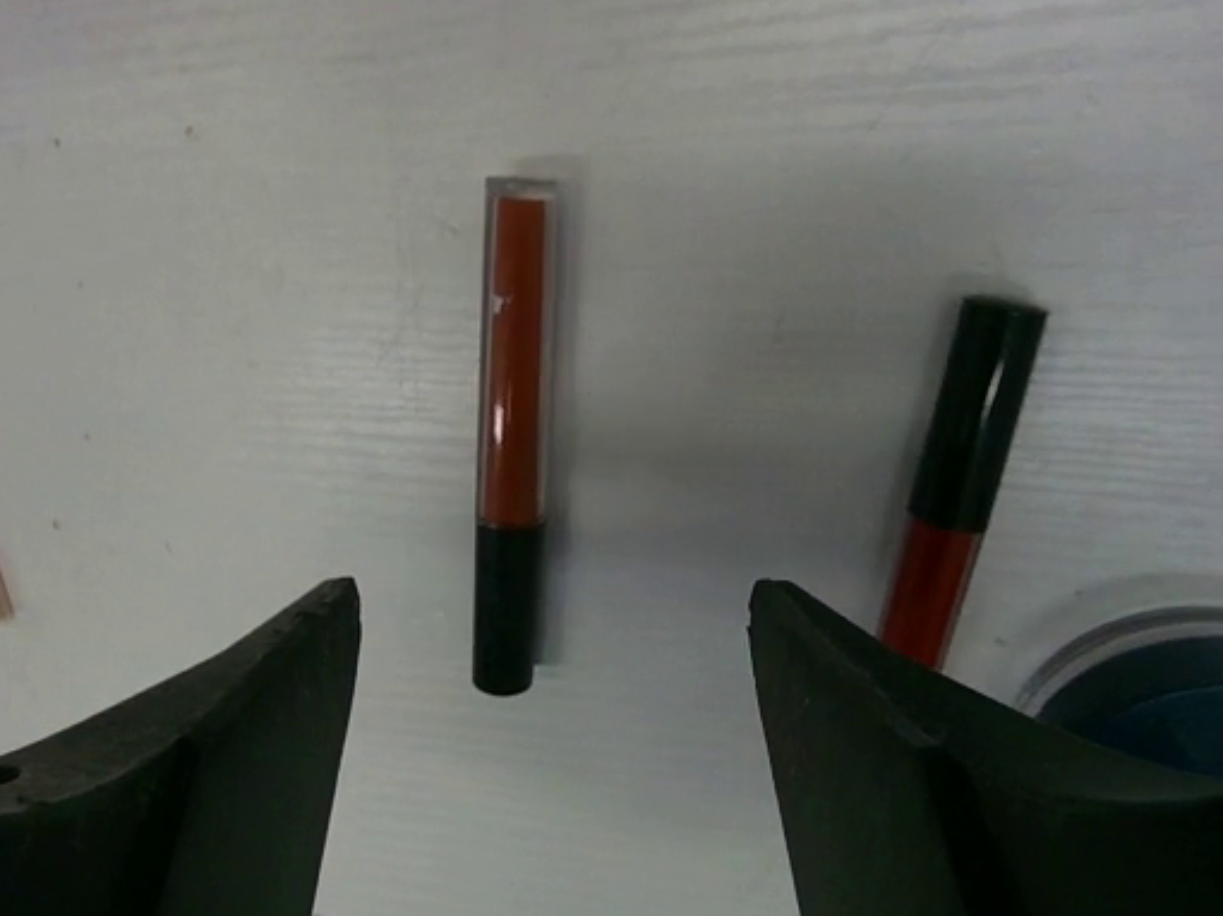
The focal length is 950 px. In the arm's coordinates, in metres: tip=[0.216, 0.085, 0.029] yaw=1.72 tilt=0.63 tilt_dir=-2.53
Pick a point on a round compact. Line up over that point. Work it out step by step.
Round compact: pixel (1185, 682)
Spot straight below the gripper: (617, 518)
Error right in the image ≈ 0.096 m
Error up in the image ≈ -0.010 m
Image right, in the arm's axes = (cos(yaw), sin(yaw)) = (cos(1.72), sin(1.72)) = (-0.149, 0.989)
Image up, in the arm's axes = (-sin(yaw), cos(yaw)) = (-0.989, -0.149)
Move = error right · image right + error up · image up = 0.096 · (-0.149, 0.989) + (-0.010) · (-0.989, -0.149) = (-0.004, 0.096) m
New position = tip + move = (0.216, 0.085) + (-0.004, 0.096) = (0.212, 0.181) m
Length of the move = √((-0.004)² + 0.096²) = 0.096 m
Lined up before the move (within 0.02 m)? 0.096 ≥ 0.02, so no
